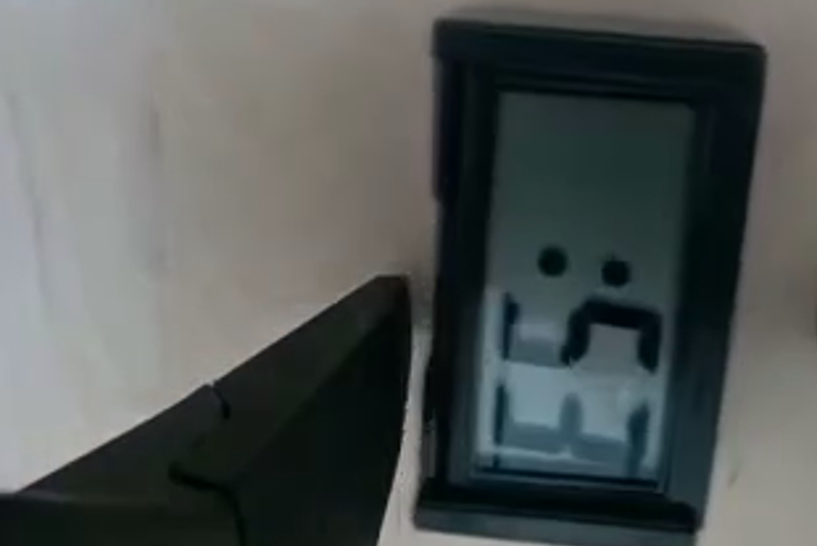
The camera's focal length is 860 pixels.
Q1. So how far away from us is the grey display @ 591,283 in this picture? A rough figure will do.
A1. 0.10 meters

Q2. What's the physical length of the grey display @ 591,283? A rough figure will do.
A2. 0.06 meters

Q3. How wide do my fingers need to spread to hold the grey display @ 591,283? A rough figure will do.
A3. 0.03 meters

